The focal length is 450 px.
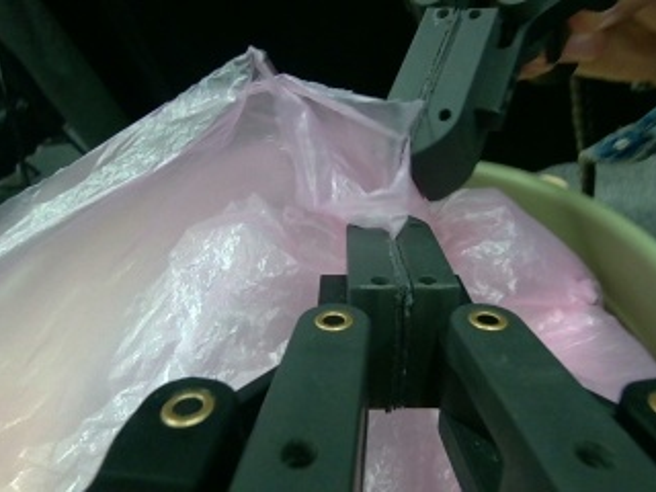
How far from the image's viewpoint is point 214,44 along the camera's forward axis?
1.215 metres

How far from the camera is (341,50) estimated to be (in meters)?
1.105

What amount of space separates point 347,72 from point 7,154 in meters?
1.942

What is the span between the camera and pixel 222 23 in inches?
45.81

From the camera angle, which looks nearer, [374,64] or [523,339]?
[523,339]

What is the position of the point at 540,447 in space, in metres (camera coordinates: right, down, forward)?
(0.023, 0.022, 0.048)

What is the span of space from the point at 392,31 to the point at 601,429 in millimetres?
1117

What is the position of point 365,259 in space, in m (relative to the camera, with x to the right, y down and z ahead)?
(0.008, 0.003, 0.094)

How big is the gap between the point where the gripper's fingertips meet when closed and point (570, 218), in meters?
0.100

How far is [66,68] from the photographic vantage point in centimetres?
134.0

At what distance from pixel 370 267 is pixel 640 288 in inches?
4.52

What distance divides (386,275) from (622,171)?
1494 millimetres

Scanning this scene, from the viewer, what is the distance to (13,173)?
2259mm

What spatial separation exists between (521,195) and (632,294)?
0.187 feet

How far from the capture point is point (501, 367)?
6.2 centimetres

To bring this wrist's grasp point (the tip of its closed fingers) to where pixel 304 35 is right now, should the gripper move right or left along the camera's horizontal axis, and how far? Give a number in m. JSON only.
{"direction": "left", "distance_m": 0.073}

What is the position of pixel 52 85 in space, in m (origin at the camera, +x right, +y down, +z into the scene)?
(-0.822, -0.481, 1.359)

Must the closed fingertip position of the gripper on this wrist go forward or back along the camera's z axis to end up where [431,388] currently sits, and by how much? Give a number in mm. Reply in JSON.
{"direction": "back", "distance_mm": 23}

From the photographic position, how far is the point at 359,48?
108.6 centimetres

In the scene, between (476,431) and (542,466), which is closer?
(542,466)

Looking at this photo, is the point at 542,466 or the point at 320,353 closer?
the point at 542,466

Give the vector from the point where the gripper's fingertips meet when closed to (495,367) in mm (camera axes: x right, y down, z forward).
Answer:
(9, 15, -48)

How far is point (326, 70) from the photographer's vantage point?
1157 millimetres

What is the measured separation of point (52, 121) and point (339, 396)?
2695 millimetres

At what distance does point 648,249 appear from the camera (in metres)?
0.143

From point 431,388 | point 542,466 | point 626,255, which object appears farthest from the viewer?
point 626,255

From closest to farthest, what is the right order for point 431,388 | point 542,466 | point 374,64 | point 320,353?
point 542,466 → point 320,353 → point 431,388 → point 374,64
